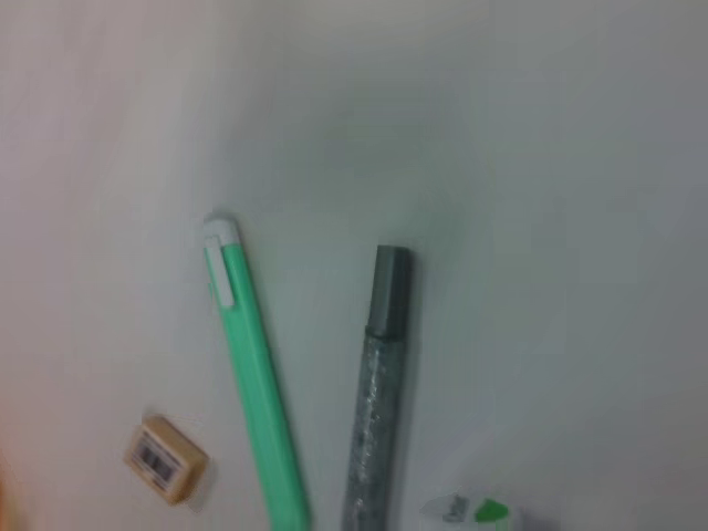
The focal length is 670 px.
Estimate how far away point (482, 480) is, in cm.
23.2
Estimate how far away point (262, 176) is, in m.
0.28
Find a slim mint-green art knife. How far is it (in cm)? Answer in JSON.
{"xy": [257, 376], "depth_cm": 26.1}
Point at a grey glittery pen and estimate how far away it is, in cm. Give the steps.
Position in the image: (375, 410)
Edges: (358, 387), (403, 392)
Size in the image = √((403 - 358)² + (392 - 387)²) = 45 px
Actual size ≈ 1.6 cm
Distance from the camera = focal length · actual size / size in the image = 670 · 1.6 / 45 = 23.8 cm
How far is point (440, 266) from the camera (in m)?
0.24
